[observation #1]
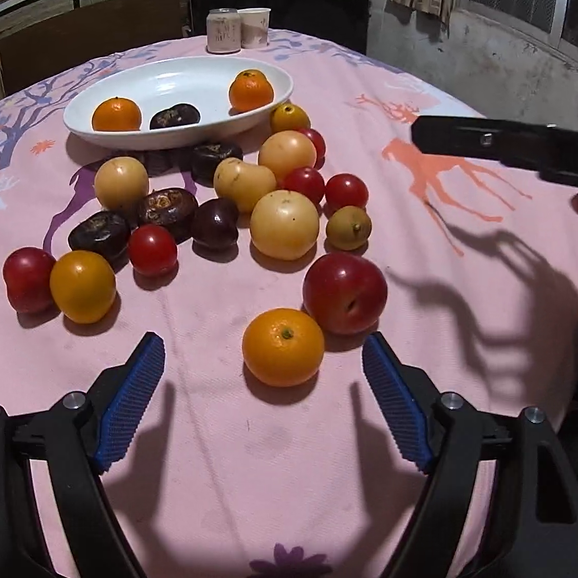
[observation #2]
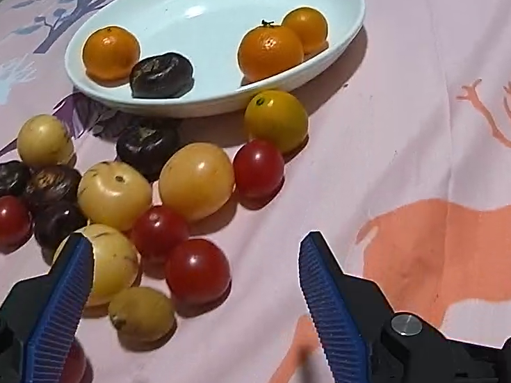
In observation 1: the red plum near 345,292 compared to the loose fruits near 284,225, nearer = red plum
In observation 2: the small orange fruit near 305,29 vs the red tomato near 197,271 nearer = red tomato
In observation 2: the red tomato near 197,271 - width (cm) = 2.9
